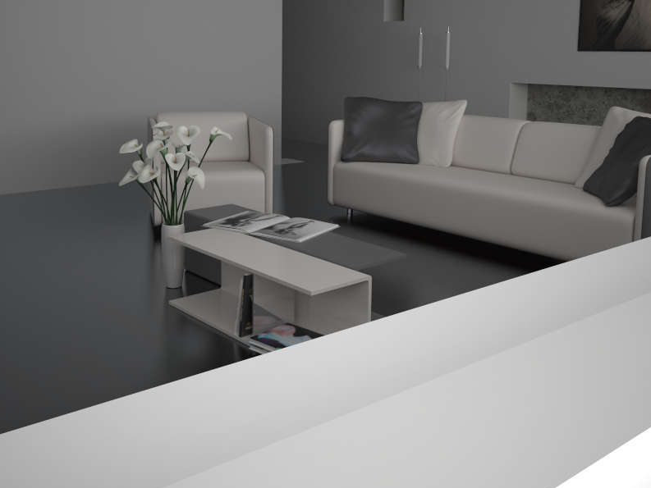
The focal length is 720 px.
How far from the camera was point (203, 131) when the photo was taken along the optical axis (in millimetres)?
4980

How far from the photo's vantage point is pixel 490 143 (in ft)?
15.6

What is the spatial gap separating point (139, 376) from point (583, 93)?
520cm

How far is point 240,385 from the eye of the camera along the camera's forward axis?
580 millimetres

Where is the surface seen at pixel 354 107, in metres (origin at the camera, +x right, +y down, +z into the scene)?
(0.20, -0.96, 5.02)

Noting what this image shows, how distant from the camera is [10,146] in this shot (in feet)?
18.3

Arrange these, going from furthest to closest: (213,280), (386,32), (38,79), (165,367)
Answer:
(386,32) → (38,79) → (213,280) → (165,367)

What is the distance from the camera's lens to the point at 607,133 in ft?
13.5

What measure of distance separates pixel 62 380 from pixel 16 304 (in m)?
0.87

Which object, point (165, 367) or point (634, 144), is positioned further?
point (634, 144)

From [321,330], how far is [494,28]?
15.5 ft

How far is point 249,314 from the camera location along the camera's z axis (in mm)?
2890

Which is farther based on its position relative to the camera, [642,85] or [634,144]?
[642,85]

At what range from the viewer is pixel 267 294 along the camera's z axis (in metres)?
2.89

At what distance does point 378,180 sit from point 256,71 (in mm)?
2677

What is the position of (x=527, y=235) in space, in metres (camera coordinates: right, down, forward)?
(1.09, -0.05, 3.98)

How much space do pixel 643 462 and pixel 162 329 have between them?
9.00 feet

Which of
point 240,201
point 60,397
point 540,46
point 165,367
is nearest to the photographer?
point 60,397

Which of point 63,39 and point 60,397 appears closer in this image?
point 60,397

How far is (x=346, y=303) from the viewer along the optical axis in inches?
111

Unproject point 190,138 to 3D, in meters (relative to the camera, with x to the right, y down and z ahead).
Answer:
(-0.60, -0.47, 3.17)

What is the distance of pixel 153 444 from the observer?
19.5 inches

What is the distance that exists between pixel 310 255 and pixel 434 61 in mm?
4904
